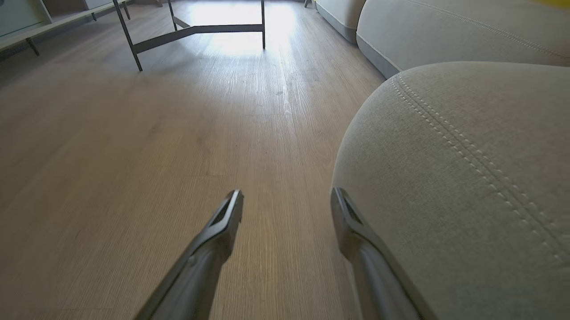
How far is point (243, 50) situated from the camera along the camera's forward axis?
1265 millimetres

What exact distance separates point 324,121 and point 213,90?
1.579 feet

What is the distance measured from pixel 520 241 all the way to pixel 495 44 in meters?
0.599

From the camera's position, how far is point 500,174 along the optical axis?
128 mm

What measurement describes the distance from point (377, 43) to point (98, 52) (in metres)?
1.534

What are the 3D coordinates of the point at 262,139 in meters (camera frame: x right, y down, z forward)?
(-0.066, -0.060, 0.675)

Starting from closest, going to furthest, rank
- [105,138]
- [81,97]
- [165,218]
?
[165,218] < [105,138] < [81,97]

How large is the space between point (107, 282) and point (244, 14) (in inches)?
84.58

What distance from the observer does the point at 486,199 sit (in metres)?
0.127

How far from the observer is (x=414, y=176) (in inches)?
6.84

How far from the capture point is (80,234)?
1.450 feet

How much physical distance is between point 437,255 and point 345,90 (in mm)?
875

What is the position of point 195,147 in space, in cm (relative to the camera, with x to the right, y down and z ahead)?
(-26.0, -3.4, 64.7)

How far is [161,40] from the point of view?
1074 mm

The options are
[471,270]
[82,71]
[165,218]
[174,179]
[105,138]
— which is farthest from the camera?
[82,71]

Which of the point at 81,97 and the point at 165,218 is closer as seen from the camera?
the point at 165,218

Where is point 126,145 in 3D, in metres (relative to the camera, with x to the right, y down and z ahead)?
(-0.469, -0.041, 0.651)

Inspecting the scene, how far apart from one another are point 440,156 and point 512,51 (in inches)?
20.20

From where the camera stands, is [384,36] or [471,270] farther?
[384,36]

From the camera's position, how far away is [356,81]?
0.988m

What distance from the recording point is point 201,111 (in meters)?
0.789

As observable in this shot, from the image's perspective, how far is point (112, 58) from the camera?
3.878ft

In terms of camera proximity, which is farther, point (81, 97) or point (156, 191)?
point (81, 97)
